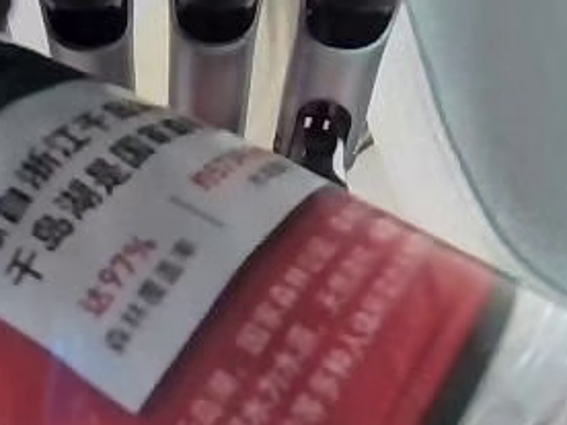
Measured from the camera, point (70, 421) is 0.058 m away.
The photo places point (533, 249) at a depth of 0.394 m.
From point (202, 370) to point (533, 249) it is 0.365 m.
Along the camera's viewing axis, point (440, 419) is 0.063 m out.
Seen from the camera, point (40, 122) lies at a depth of 0.072 m.
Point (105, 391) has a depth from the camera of 0.059 m.
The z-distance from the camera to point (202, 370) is 0.060 m.
